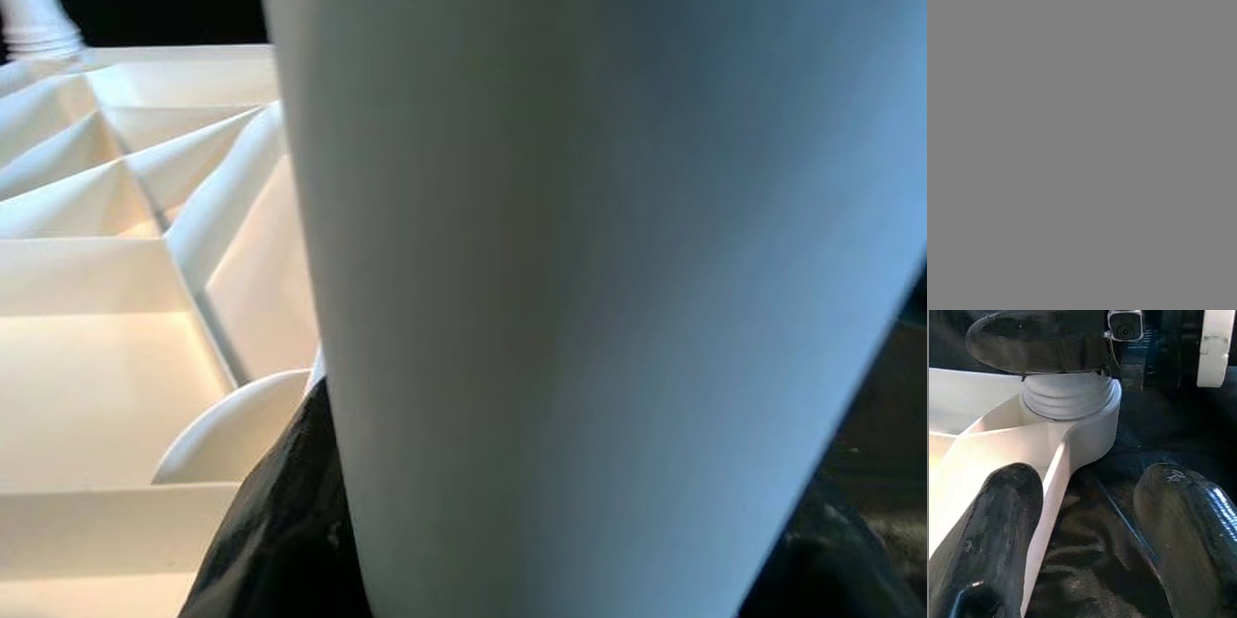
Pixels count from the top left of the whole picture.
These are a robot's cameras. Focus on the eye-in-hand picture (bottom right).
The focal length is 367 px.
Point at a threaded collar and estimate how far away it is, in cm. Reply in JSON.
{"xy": [1069, 403], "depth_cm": 18.1}
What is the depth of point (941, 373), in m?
0.230
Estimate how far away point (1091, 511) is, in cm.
17.6
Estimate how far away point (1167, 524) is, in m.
0.080
